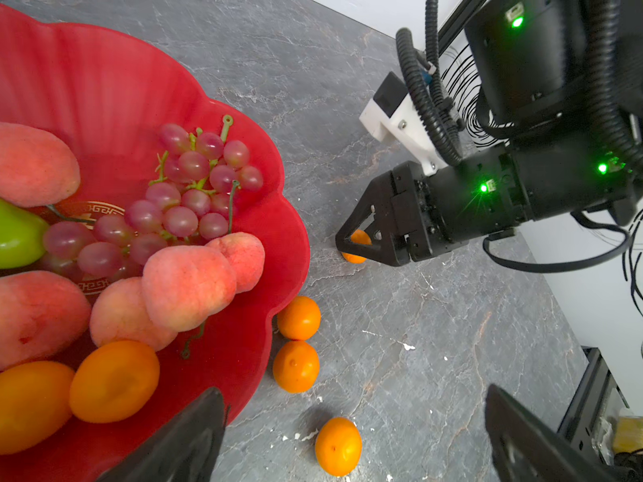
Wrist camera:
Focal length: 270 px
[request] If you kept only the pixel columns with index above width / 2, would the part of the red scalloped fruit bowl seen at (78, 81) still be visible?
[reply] no
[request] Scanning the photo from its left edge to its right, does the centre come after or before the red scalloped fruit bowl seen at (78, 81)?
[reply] after
